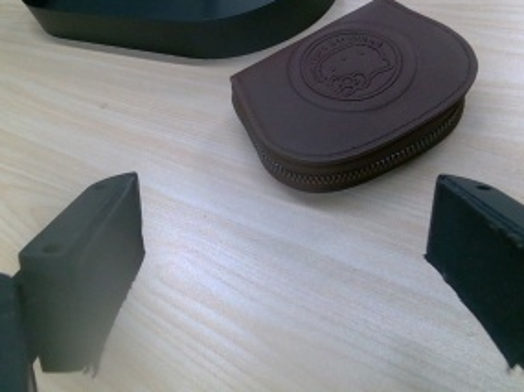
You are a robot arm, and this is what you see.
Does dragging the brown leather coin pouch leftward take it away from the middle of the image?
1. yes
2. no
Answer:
2.
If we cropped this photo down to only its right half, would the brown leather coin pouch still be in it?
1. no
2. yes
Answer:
2.
